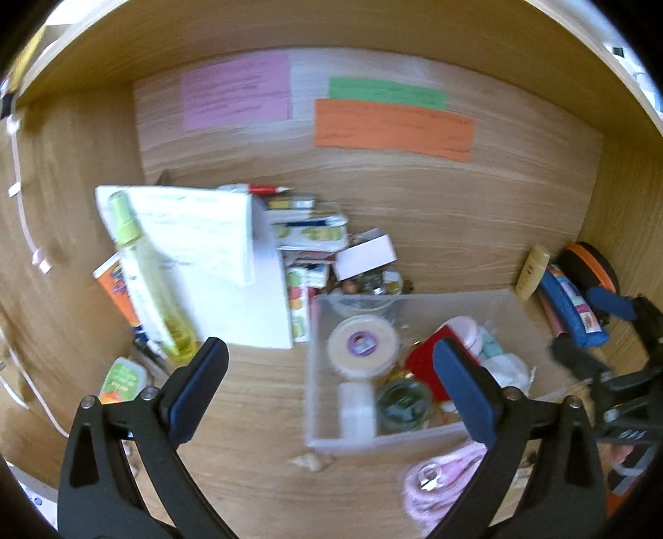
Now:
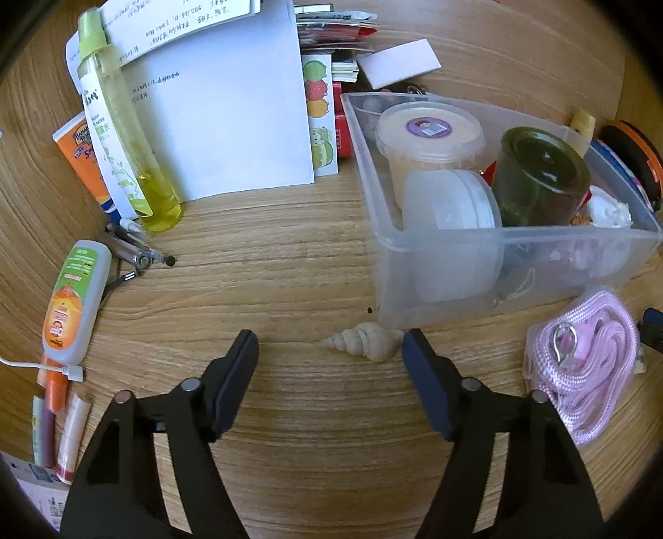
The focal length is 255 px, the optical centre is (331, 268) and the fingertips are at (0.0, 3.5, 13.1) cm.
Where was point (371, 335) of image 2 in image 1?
[311, 460]
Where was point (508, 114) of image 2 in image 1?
[441, 302]
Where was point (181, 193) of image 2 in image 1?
[196, 335]
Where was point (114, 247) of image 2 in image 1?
[148, 369]
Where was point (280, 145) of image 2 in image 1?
[269, 326]
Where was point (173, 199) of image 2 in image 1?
[190, 339]
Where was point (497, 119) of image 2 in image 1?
[429, 311]
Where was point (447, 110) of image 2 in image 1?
[380, 323]
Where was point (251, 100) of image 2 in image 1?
[248, 299]
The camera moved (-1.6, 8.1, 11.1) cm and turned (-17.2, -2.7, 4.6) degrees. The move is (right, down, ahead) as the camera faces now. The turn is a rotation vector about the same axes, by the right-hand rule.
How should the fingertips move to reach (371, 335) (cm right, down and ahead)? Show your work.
Match in image 1: (311, 460)
Lens distortion: significant, but it mostly cancels in the depth
With the camera's turn undone = (311, 460) rotated by (17.2, 2.7, -4.6) degrees = (336, 360)
Disparity in x = 336 - 371 = -35 px
Pixels from centre = 336 - 331 = 5 px
Depth = (focal length * move right - pixels from centre * move ahead) / disparity = (255 * (-1.6) - 5 * 11.1) / (-35) = (-408 - 55.5) / (-35) = -463.5 / (-35) = 13.2 cm
Right of the camera = (x - centre x) * depth / focal length = (371 - 331) * 13.2 / 255 = 2.1 cm
Down from the camera = (y - centre y) * depth / focal length = (335 - 268) * 13.2 / 255 = 3.5 cm
From the fingertips = (right, down, depth) - fingertips = (2.1, 3.5, 13.2) - (0.0, 3.5, 13.1) = (2.1, 0.0, 0.1) cm
Would the fingertips close on that exact spot? maybe
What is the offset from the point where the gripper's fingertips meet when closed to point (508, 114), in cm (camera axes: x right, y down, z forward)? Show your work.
Match in image 1: (441, 302)
Lens distortion: too large to triangulate
Depth by eye: about 15.7 cm
Right of the camera: about 16.0 cm
Down from the camera: about -14.0 cm
From the fingertips = (right, down, depth) - fingertips = (16.0, -14.0, 15.7) - (0.0, 3.5, 13.1) = (16.0, -17.5, 2.6) cm
Would the fingertips close on that exact spot? no
